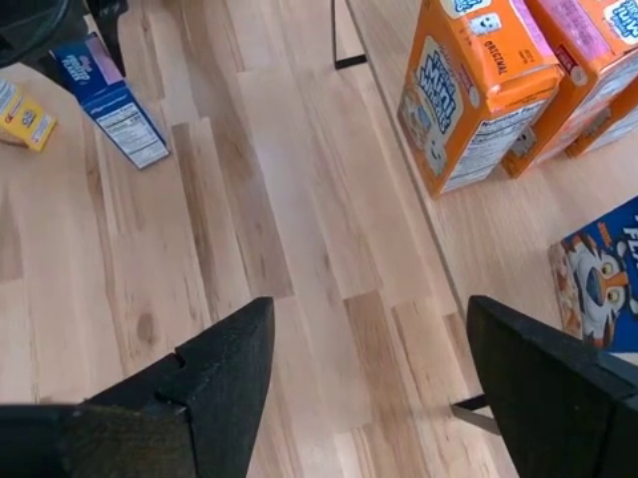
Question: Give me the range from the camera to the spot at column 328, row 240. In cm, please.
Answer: 45.5 centimetres

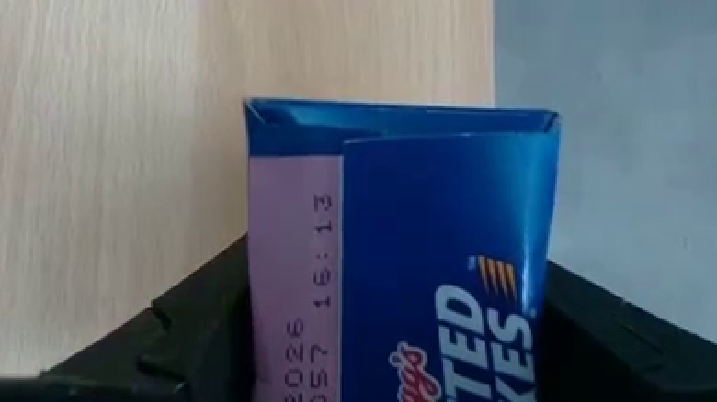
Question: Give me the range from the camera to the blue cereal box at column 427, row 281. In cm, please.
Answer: 7.3 centimetres

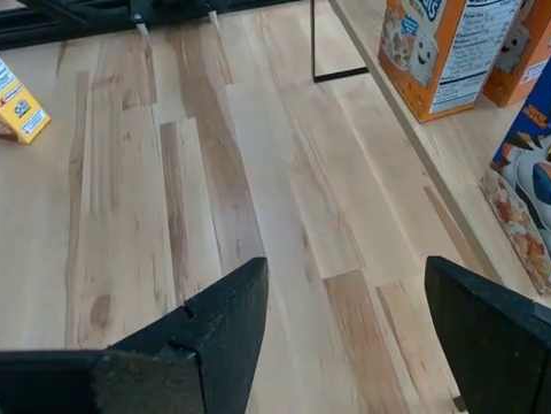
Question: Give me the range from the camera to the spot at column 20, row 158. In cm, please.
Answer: 46.3 centimetres

